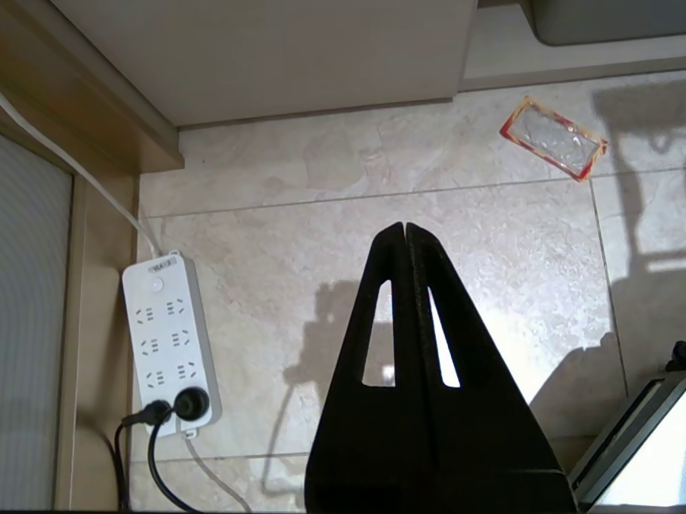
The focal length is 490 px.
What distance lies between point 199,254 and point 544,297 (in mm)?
460

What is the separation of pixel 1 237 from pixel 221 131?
316 mm

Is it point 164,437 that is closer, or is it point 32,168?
point 32,168

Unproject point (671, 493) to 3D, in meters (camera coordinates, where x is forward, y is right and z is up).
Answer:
(0.344, 0.239, -0.173)

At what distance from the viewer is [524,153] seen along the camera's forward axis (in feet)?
2.138

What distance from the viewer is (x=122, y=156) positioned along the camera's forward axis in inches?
25.98

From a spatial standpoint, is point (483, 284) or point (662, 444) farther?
point (483, 284)

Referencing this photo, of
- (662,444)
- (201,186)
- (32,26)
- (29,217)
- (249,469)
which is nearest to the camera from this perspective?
(662,444)

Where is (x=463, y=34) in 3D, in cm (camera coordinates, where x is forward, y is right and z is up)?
(53.5, 13.3, 24.6)

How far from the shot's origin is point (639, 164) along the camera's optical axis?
2.069 ft

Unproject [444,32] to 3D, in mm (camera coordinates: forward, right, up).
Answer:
(530, 111, 246)

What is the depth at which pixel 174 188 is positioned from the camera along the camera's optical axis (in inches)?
27.67

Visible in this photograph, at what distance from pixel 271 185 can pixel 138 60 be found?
22.0cm

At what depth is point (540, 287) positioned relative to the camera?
616 millimetres

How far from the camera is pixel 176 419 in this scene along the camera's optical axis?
1.986ft

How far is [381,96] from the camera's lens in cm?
64.8

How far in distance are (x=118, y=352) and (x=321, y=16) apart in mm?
479

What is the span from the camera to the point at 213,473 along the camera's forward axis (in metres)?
0.625

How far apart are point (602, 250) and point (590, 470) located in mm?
319

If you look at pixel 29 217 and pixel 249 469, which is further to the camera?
pixel 249 469

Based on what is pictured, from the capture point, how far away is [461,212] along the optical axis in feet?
2.122

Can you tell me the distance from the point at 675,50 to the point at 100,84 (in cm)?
70.0

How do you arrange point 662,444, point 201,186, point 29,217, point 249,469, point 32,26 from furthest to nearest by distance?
1. point 201,186
2. point 249,469
3. point 29,217
4. point 32,26
5. point 662,444
